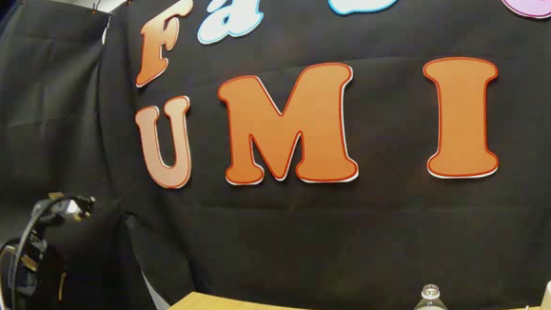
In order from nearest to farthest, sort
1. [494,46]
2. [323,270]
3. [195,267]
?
[494,46], [323,270], [195,267]

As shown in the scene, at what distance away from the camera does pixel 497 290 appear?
0.51m

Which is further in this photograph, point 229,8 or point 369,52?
point 229,8

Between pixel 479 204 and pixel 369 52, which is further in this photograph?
pixel 369 52

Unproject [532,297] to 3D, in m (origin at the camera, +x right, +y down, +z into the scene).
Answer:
(0.599, 0.395, 0.462)

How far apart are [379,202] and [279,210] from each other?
25.6cm

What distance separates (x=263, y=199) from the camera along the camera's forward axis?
0.78 meters

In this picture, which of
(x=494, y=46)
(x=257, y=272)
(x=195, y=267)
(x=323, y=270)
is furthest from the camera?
(x=195, y=267)

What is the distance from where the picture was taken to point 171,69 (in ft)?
2.97

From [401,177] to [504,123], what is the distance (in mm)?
274

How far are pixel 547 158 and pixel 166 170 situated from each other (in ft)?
3.42

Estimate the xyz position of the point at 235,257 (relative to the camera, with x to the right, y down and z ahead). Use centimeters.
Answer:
(-13.4, 32.6, 84.7)

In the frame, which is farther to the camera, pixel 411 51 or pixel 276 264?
pixel 276 264

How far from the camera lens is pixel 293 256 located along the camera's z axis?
0.76 metres

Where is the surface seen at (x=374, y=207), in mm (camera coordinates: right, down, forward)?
(222, 136, 651)

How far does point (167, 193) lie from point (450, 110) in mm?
856

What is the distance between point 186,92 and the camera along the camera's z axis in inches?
34.44

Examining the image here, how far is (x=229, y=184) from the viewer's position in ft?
2.70

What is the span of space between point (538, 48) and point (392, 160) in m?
0.47

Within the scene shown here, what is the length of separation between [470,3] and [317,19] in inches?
14.64

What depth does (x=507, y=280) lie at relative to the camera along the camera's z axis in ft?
1.64

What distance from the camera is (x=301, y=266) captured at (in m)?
0.75

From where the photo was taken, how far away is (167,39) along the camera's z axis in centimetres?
90.7
